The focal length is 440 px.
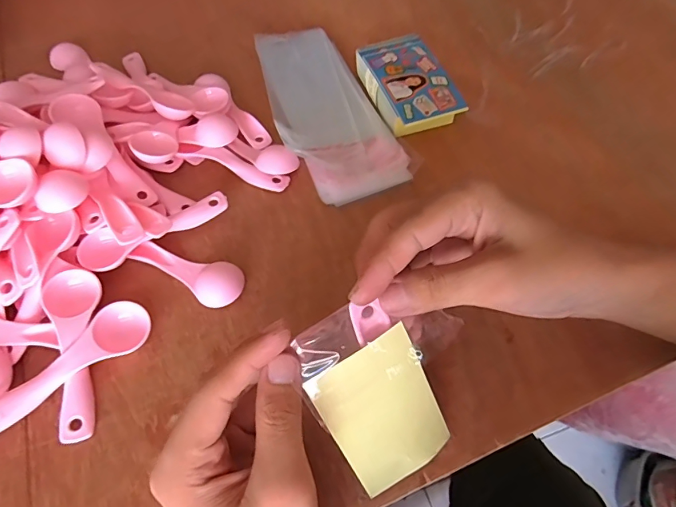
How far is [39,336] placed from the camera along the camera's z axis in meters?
0.304

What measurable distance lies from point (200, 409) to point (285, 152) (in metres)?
0.258

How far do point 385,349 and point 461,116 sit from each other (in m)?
0.282

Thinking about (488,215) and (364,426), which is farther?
(364,426)

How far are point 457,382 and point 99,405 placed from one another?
23.9 centimetres

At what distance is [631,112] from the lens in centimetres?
43.8

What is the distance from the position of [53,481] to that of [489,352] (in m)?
0.291

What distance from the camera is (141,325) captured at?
31.4cm

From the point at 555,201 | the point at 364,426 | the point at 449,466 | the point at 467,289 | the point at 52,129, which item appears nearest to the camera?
the point at 467,289

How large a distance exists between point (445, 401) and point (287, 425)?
13.3 cm

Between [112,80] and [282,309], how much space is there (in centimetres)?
27.6

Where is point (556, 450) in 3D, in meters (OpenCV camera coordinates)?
(0.595, 0.537, 1.209)

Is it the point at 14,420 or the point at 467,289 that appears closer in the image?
the point at 467,289

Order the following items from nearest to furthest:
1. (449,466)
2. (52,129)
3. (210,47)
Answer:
(449,466)
(52,129)
(210,47)

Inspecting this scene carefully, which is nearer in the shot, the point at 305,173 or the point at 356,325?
the point at 356,325

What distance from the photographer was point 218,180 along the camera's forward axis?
398 mm

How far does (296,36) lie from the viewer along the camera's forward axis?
489mm

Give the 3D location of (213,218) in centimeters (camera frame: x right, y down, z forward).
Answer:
(-10.4, -2.9, 37.0)

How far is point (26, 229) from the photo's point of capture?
0.318 m

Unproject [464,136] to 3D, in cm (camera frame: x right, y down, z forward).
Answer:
(12.1, -11.1, 42.4)

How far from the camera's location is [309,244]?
14.17 inches

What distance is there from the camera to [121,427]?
11.36 inches

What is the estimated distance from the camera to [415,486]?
26.7 centimetres
